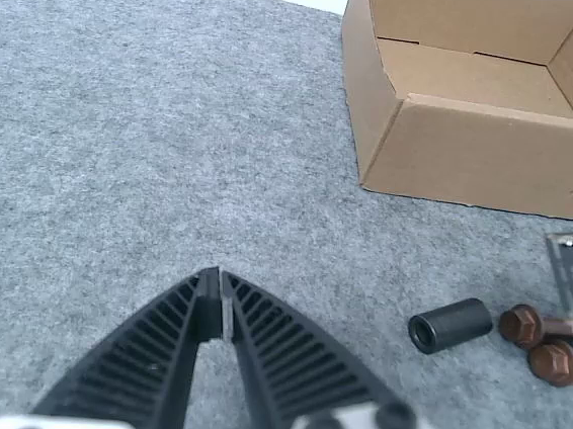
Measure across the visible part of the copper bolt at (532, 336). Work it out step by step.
Actual span ~ 1.7 cm
Edge pixels: (528, 349), (540, 316)
Span in the image = sqrt((540 - 528)**2 + (349 - 316)**2) = 35 px
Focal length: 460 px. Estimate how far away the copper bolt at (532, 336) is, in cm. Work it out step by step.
Depth = focal length * actual span / span in the image = 460 * 1.7 / 35 = 22.3 cm
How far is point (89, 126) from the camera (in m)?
0.273
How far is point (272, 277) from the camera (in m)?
0.225
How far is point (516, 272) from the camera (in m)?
0.250
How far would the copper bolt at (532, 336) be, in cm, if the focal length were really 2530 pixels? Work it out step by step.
Depth = focal length * actual span / span in the image = 2530 * 1.7 / 35 = 122.9 cm
